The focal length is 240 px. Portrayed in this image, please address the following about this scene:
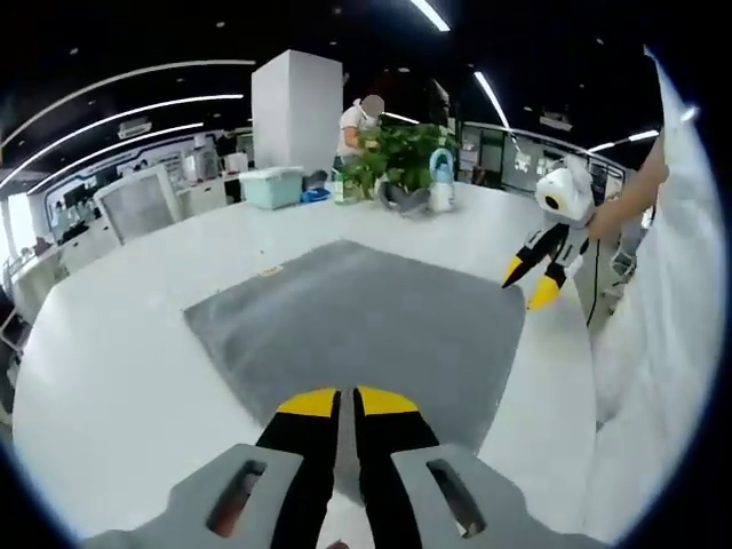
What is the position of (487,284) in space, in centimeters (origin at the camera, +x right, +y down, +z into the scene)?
(21.0, 1.0, 34.7)

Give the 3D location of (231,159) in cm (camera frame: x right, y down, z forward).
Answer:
(-174.6, -165.9, 278.5)

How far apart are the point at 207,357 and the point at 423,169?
69.7 centimetres

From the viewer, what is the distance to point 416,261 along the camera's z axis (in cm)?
41.4

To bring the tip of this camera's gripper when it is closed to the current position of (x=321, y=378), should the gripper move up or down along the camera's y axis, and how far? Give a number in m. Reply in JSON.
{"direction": "down", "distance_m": 0.040}

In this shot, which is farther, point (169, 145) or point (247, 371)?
point (169, 145)

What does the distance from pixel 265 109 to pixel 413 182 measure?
3.607 m

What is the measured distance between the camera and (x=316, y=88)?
2778 mm

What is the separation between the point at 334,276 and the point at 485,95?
585.0 centimetres

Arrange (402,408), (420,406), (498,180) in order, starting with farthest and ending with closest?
(498,180)
(420,406)
(402,408)

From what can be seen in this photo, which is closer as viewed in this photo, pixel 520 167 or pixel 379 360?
pixel 379 360

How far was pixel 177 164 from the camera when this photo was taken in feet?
13.759

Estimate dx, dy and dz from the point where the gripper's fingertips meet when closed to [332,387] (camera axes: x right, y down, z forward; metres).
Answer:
(-0.018, 0.045, 0.072)

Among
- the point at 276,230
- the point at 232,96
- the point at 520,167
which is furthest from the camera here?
the point at 520,167

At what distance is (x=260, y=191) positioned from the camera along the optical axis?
0.768 m

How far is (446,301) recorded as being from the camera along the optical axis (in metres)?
0.306

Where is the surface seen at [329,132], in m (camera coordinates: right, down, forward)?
(-0.406, -2.269, 3.276)

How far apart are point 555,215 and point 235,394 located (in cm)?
44.5

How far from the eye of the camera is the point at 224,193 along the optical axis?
2.301 meters

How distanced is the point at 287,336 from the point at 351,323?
0.073m

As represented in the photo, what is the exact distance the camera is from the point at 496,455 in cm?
12.6

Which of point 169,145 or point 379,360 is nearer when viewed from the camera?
point 379,360

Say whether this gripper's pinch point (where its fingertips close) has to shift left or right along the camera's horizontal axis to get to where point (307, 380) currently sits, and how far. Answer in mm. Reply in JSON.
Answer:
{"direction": "left", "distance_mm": 42}

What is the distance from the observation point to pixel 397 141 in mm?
658

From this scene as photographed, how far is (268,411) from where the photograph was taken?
0.171 meters

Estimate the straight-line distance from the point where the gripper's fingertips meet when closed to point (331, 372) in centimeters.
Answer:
9.7

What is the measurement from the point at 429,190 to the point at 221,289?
587mm
